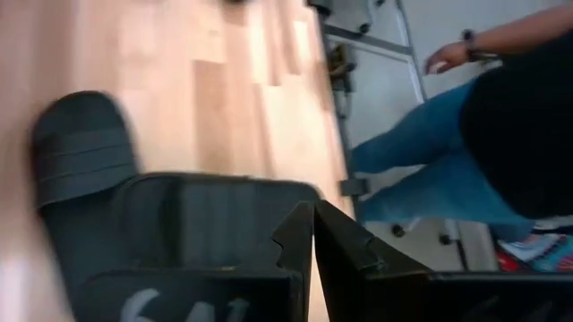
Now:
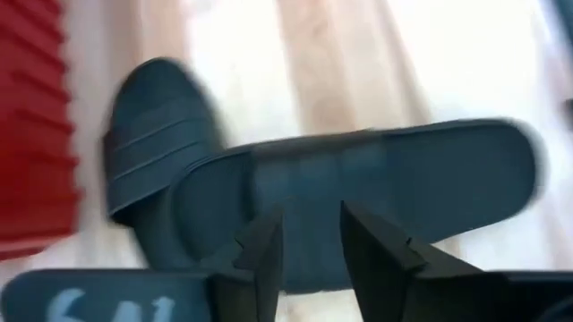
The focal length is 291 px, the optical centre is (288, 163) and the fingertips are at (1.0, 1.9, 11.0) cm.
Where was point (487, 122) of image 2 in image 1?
[305, 184]
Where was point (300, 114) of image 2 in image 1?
[197, 157]
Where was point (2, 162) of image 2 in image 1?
out of view
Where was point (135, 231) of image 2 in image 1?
[45, 220]
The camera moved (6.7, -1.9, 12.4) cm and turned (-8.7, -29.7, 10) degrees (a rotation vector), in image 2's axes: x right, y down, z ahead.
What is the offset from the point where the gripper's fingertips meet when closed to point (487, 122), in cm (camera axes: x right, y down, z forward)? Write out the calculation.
Match in image 1: (305, 184)
Lens distortion: small, but the point shifts too little to triangulate reliably
Estimated depth ≈ 20.8 cm
Right of the camera ≈ 14.4 cm
Down from the camera ≈ -3.0 cm
From the fingertips = (right, down, depth) − fingertips = (14.4, -3.0, 20.8) − (1.0, 1.9, 11.0) = (13.4, -4.9, 9.8) cm
Between the fingers? no
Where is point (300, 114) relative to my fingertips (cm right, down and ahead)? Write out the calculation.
Match in image 1: (197, 157)
Lens distortion: small
Corrected for the turn = (197, 157) rotated by (8.7, 29.7, -10) degrees = (347, 115)
Disparity in x = 347 − 300 = 47 px
Pixels from centre = 347 − 288 = 59 px
Depth = (focal length × move right − pixels from centre × move ahead) / disparity = (291 × 6.7 − 59 × 12.4) / 47 = (1949.7 − 731.6) / 47 = 1218.1 / 47 = 25.9 cm
Right of the camera = (x − centre x) × depth / focal length = (300 − 288) × 25.9 / 291 = 1.1 cm
Down from the camera = (y − centre y) × depth / focal length = (114 − 163) × 25.9 / 291 = -4.4 cm
From the fingertips = (right, down, depth) − fingertips = (1.1, -4.4, 25.9) − (1.0, 1.9, 11.0) = (0.1, -6.3, 14.9) cm
Between the fingers? no
